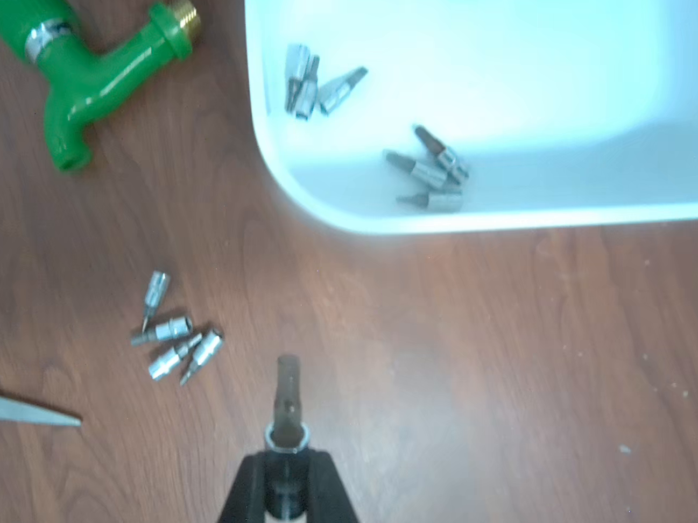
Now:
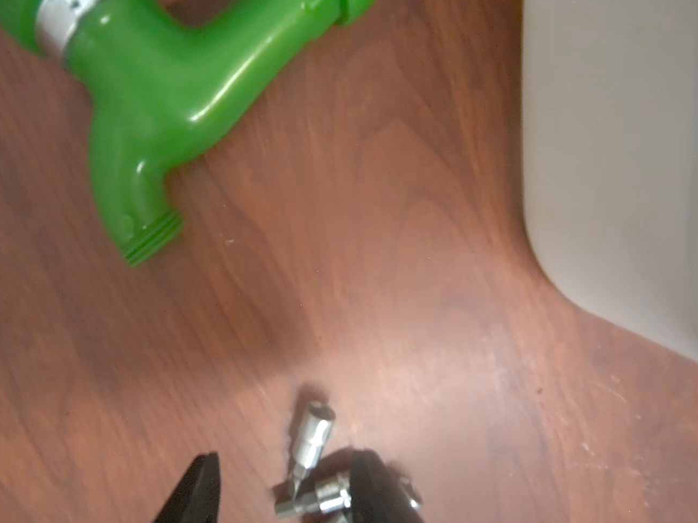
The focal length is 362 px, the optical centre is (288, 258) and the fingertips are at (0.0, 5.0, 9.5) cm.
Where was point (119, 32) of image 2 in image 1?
[61, 55]
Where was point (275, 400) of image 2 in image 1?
[139, 268]
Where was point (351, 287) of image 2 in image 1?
[189, 202]
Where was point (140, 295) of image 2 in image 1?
[67, 198]
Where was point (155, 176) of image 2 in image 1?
[76, 125]
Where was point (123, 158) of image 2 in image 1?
[60, 115]
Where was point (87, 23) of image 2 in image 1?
[46, 49]
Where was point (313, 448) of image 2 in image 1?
[156, 291]
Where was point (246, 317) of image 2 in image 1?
[125, 215]
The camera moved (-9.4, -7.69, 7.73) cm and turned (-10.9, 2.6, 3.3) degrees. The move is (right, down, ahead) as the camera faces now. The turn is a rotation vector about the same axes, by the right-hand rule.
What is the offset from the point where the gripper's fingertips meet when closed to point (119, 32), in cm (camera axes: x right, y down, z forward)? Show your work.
Same point in image 1: (61, 55)
Lens distortion: small
Corrected for the turn = (61, 55) rotated by (10.9, -2.6, -3.3) degrees = (-13, -40)
Parallax in x = -13 − 119 = -132 px
Pixels from centre = -13 − 288 = -301 px
Depth = (focal length × move right − pixels from centre × move ahead) ÷ parallax = (362 × (-9.4) − (-301) × 7.73) ÷ (-132) = (-3402.8 − (-2326.73)) ÷ (-132) = -1076.07 ÷ (-132) = 8.2 cm
Right of the camera ≈ -3.8 cm
Down from the camera ≈ -4.9 cm
Offset = (right, down, depth) − fingertips = (-3.8, -4.9, 8.2) − (0.0, 5.0, 9.5) = (-3.8, -9.9, -1.3) cm
If I closed now, would that point be between the fingertips? no
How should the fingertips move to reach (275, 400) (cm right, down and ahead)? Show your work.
Same point in image 1: (139, 268)
Lens distortion: small
Corrected for the turn = (139, 268) rotated by (10.9, -2.6, -3.3) degrees = (116, 208)
Parallax in y = 208 − 400 = -192 px
Pixels from centre = 208 − 258 = -50 px
Depth = (focal length × move down − pixels from centre × move ahead) ÷ parallax = (362 × (-7.69) − (-50) × 7.73) ÷ (-192) = (-2783.78 − (-386.5)) ÷ (-192) = -2397.28 ÷ (-192) = 12.5 cm
Right of the camera ≈ -0.5 cm
Down from the camera ≈ 4.5 cm
Offset = (right, down, depth) − fingertips = (-0.5, 4.5, 12.5) − (0.0, 5.0, 9.5) = (-0.5, -0.5, 3.0) cm
If I closed now, would that point be between the fingertips? no
